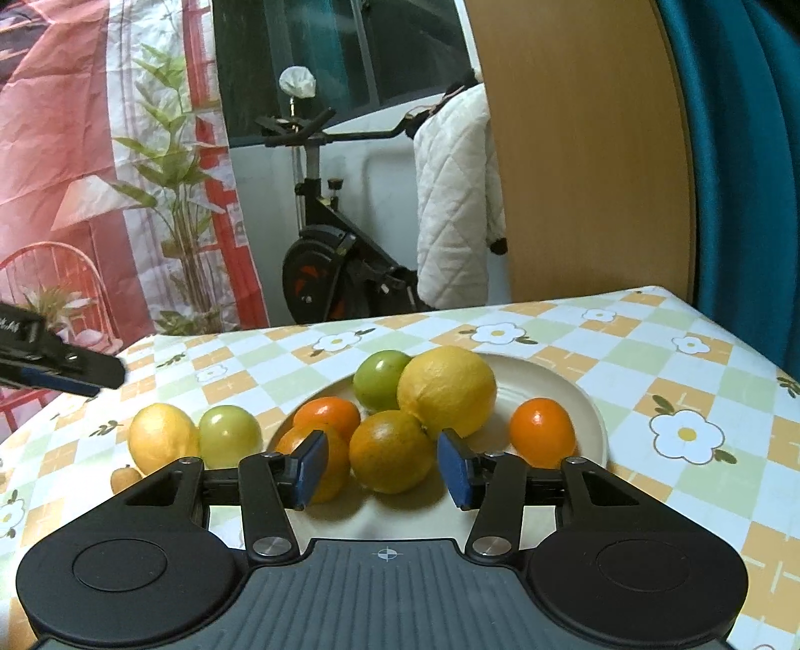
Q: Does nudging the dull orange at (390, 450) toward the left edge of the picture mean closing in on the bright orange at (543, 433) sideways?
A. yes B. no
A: B. no
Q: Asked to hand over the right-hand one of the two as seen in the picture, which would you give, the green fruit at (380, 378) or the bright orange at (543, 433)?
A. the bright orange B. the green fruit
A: A. the bright orange
